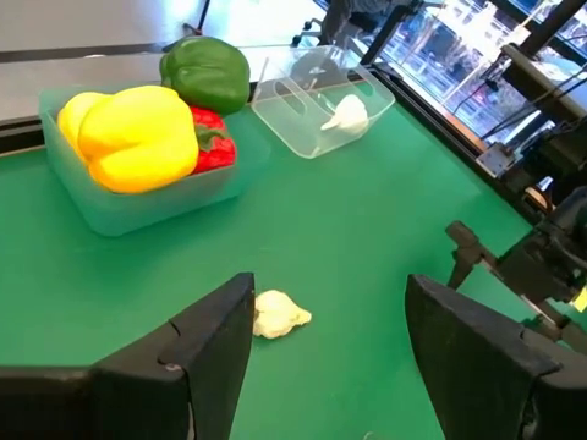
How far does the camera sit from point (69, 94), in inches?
13 in
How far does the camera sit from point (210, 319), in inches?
3 in
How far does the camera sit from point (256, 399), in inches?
12 in
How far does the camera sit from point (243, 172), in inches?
16 in
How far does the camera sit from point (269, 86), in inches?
21 in
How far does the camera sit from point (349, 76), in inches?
27 in
